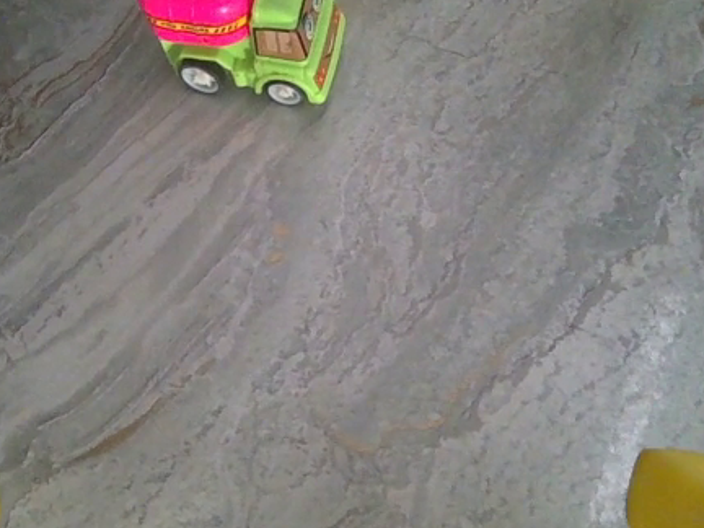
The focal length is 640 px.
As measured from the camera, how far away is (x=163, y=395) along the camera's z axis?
0.486ft

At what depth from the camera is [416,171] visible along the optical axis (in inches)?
6.80

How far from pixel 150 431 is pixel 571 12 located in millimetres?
167

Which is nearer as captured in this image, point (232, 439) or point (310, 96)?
point (232, 439)

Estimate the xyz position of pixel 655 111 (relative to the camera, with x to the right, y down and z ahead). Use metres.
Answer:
(0.085, -0.043, 0.185)

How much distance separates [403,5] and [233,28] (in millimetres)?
61

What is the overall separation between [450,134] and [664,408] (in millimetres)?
86

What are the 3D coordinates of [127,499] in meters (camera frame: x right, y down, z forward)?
(-0.050, 0.053, 0.140)

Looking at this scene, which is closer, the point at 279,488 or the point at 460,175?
the point at 279,488

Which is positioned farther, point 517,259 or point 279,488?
point 517,259

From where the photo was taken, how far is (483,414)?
0.153 metres

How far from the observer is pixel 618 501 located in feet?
0.488

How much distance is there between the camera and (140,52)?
0.179 m

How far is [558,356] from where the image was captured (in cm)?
15.9

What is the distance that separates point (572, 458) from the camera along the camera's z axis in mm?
151

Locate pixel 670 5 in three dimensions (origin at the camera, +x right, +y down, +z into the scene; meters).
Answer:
(0.095, -0.078, 0.198)

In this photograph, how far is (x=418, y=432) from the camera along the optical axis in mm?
150

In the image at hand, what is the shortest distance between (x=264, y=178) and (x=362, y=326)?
0.155ft

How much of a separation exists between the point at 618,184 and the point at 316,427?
0.335ft

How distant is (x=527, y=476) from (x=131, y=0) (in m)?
0.169

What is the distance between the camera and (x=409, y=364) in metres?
0.155
